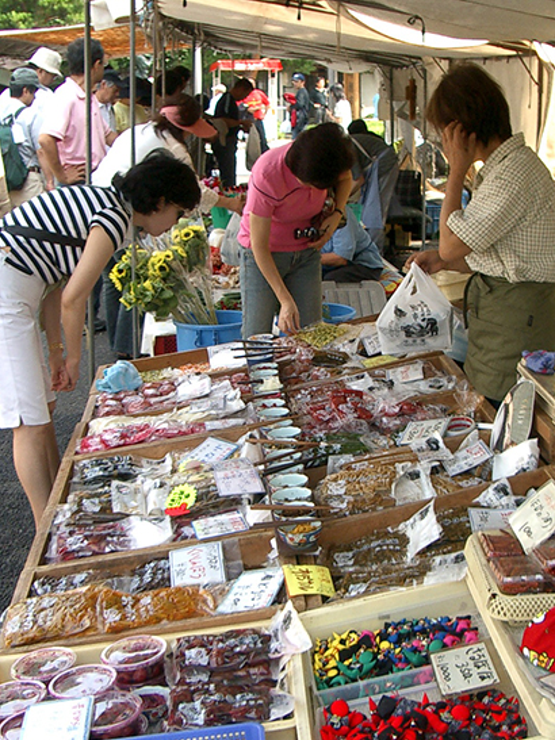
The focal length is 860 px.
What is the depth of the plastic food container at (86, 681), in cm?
198.2
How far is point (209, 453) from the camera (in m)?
3.102
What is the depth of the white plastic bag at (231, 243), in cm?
579.9
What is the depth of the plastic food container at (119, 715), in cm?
187.4
